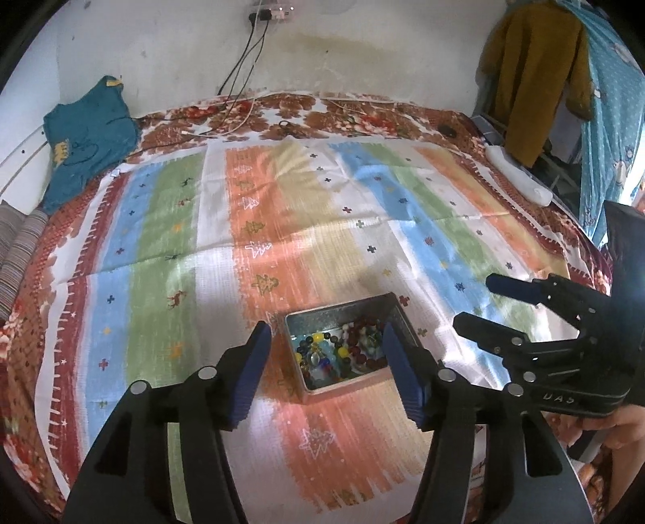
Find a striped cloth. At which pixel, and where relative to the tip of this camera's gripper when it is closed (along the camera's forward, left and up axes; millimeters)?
(282,202), offset (348, 88, 163)

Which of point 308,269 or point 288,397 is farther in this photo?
point 308,269

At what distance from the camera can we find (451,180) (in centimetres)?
68.7

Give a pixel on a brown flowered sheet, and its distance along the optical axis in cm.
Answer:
[315, 113], 80.4 cm

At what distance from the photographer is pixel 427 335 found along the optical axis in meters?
0.32

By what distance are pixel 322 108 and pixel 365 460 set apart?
103.1 centimetres

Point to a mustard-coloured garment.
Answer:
(532, 77)

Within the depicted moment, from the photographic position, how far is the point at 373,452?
8.39 inches

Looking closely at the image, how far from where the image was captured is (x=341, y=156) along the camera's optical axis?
64.2 centimetres

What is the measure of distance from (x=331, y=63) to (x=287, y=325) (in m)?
1.04

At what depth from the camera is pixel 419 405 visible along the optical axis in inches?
2.70

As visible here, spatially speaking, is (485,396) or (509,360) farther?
(509,360)

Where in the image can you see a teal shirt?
(87, 137)

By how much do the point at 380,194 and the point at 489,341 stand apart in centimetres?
47.9

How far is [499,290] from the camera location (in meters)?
0.17

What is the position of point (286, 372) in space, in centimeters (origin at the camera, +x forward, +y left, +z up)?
(27.6, 4.8, -12.7)

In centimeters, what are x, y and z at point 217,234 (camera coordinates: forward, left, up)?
(40.2, 19.1, 5.5)

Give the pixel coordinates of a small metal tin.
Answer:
[397,319]

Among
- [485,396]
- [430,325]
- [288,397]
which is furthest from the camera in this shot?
[430,325]

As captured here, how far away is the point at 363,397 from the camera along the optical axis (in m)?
0.27

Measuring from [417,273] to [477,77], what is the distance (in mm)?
1331

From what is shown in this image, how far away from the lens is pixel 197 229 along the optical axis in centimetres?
39.8
